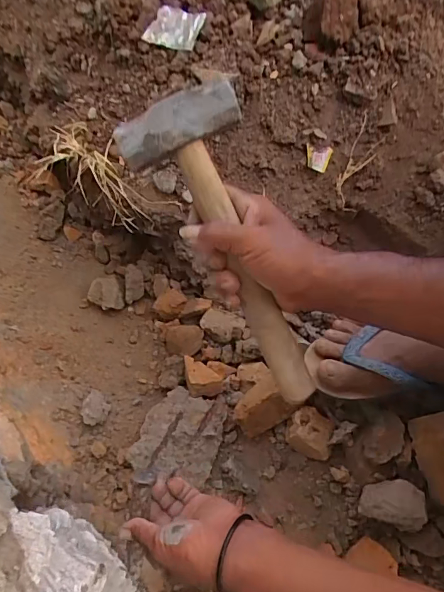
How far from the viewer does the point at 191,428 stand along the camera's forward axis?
0.611m

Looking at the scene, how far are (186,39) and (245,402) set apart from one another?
51.9 cm

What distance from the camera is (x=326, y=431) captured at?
0.589 metres

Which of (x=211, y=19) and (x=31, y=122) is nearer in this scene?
(x=211, y=19)

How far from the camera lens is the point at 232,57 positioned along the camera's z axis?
584 mm

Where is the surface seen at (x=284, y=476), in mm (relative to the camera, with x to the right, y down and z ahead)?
(91, 262, 610)

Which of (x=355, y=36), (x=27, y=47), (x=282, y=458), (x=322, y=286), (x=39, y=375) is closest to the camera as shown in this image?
(x=322, y=286)

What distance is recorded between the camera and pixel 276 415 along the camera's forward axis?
1.971 feet

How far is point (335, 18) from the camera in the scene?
1.728 ft

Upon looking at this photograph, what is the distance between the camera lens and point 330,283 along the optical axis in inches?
13.61

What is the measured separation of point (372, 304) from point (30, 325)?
1.959 feet

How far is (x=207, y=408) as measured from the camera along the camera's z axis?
0.624m

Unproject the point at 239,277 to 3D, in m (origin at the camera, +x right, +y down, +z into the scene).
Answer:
(0.015, -0.016, 0.356)

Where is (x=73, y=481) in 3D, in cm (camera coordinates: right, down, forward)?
(-21.2, 26.5, 59.6)

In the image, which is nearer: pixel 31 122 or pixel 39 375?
pixel 39 375

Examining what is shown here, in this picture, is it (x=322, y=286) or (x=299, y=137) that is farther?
(x=299, y=137)

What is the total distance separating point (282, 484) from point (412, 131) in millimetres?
513

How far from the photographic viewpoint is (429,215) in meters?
0.561

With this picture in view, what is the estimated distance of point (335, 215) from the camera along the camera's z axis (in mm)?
612

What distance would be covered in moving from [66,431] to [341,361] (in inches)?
16.69

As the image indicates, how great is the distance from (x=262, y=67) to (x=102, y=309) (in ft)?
1.495

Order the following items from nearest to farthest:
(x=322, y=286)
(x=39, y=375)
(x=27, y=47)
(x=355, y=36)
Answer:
1. (x=322, y=286)
2. (x=355, y=36)
3. (x=39, y=375)
4. (x=27, y=47)

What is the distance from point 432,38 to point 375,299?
420 mm
